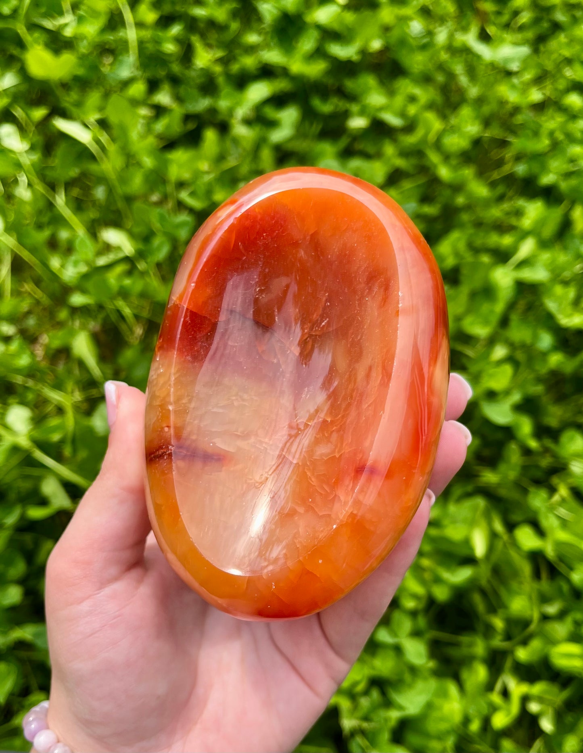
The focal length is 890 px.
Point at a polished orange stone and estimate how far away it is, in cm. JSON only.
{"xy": [294, 394], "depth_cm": 22.7}
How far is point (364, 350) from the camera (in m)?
0.222
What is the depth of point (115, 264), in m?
0.299
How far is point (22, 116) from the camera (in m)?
0.309
